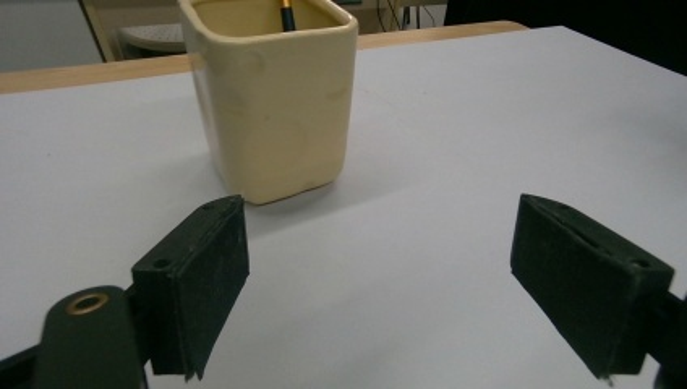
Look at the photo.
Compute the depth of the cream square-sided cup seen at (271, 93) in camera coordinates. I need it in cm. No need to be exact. 17 centimeters
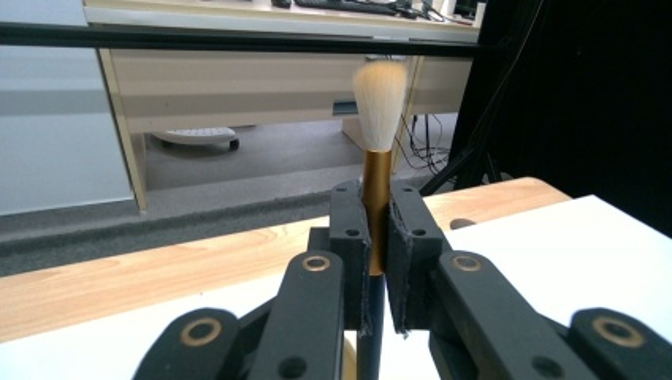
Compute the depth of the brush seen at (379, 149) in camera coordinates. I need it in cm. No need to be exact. 9 centimeters
